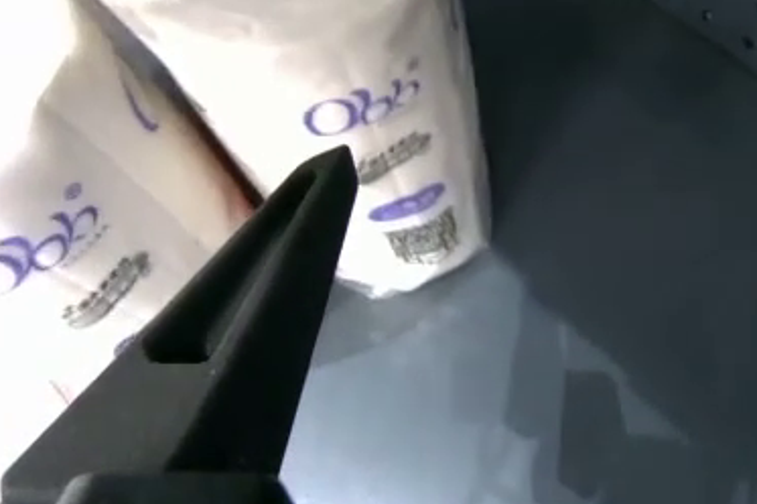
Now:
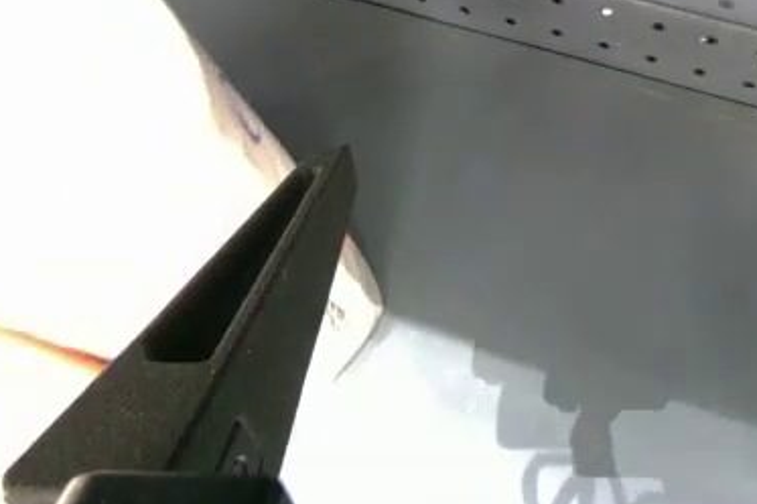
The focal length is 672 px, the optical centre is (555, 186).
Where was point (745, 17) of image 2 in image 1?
out of view
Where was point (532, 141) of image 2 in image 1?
[681, 135]
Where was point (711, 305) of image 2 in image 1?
out of view
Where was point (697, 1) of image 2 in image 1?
out of view
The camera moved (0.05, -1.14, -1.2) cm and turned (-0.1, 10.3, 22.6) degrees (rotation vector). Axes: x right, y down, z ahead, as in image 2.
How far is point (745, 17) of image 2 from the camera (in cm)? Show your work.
Match in image 1: out of view, so can't triangulate
Depth ~ 29.2 cm
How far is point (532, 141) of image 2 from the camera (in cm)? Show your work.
Match in image 1: (681, 135)
Lens distortion: small
Corrected for the turn = (681, 135) rotated by (0.1, -10.3, -22.6) degrees = (533, 114)
Disparity in y = 114 - 141 = -27 px
Pixels from centre = 114 - 186 = -72 px
Depth = (focal length * move down - pixels from centre * move ahead) / disparity = (672 * (-1.14) - (-72) * (-1.2)) / (-27) = (-766.08 - 86.4) / (-27) = -852.48 / (-27) = 31.6 cm
